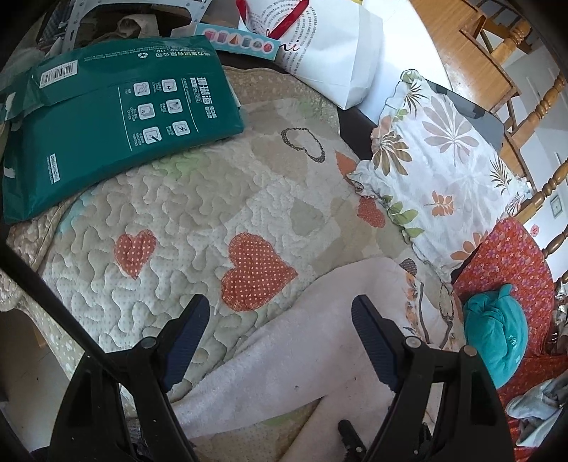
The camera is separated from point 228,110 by 27 cm.
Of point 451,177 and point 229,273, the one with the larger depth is point 451,177.
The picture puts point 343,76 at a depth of 43 cm.
